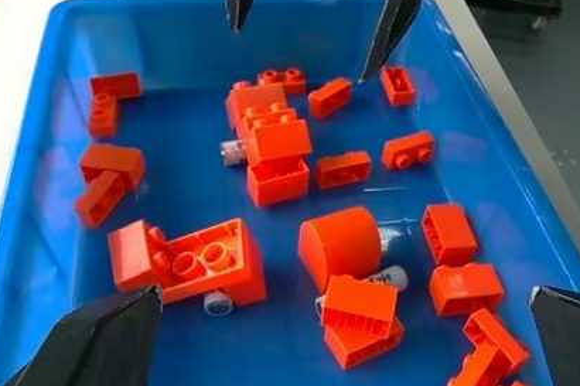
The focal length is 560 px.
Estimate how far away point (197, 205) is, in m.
0.305
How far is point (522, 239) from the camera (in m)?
0.250
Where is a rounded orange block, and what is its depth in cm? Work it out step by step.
Location: (337, 245)
Edge pixels: (303, 261), (380, 232)
Apparent span = sqrt((380 - 303)^2 + (261 - 232)^2) = 82 px
True span: about 4.1 cm
Distance = focal length * true span / apparent span = 560 * 4.1 / 82 = 28.0 cm
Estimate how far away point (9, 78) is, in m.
0.370
